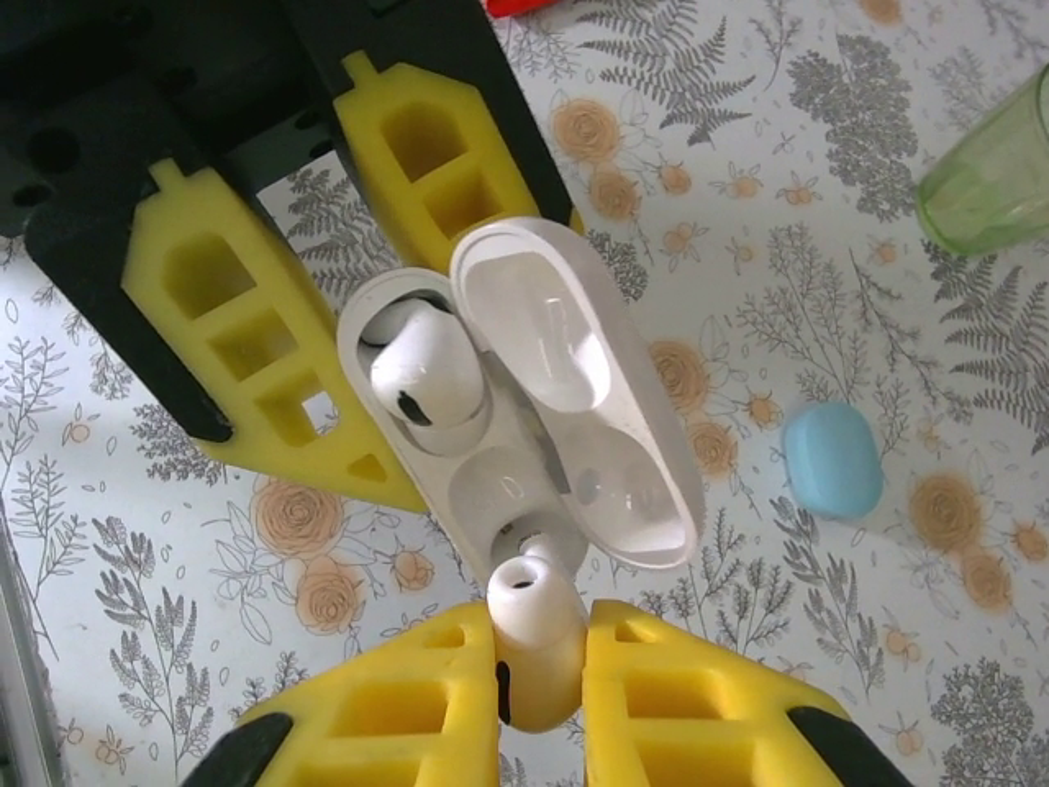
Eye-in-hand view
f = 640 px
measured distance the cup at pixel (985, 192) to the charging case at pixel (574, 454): 35.9 cm
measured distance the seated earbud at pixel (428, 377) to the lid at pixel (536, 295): 1.9 cm
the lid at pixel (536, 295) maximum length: 5.8 cm
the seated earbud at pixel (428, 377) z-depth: 8.6 cm
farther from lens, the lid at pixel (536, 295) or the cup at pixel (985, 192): the cup
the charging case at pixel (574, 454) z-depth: 9.9 cm
